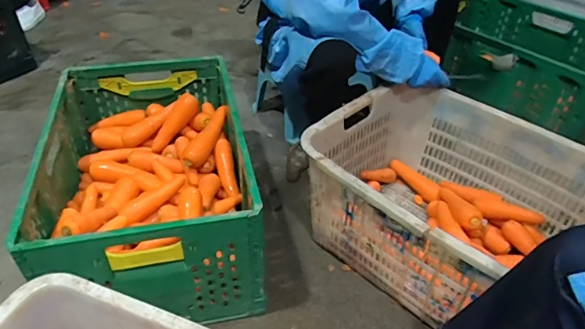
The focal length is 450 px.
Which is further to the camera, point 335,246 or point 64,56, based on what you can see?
point 64,56

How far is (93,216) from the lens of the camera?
82.1 centimetres

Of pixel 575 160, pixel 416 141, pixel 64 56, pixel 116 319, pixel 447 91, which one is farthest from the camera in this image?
pixel 64 56

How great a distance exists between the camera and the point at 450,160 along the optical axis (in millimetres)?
1144

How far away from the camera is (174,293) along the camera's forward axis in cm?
82.1

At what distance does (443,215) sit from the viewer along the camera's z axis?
103.8cm

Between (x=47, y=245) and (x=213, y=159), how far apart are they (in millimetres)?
474

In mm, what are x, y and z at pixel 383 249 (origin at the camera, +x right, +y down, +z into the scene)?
(178, 166, 875)

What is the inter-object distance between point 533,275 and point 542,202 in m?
0.53

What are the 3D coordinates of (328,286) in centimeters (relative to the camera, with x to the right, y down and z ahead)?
(7.9, 26.4, 97.0)

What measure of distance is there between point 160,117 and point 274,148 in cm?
39.0

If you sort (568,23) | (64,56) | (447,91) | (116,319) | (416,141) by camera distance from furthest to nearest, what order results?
(64,56), (568,23), (416,141), (447,91), (116,319)

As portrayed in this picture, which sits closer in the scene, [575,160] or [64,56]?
[575,160]

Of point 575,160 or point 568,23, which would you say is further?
point 568,23

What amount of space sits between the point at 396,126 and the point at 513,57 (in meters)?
0.44

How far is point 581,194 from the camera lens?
3.119ft

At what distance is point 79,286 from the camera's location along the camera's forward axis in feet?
2.02

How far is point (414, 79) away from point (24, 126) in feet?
4.12

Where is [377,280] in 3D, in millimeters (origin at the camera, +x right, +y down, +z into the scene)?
(179, 244, 946)

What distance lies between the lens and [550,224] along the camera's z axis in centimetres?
101.4

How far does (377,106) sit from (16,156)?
3.343 feet

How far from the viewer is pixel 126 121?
122.9 cm

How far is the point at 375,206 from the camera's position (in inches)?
30.81
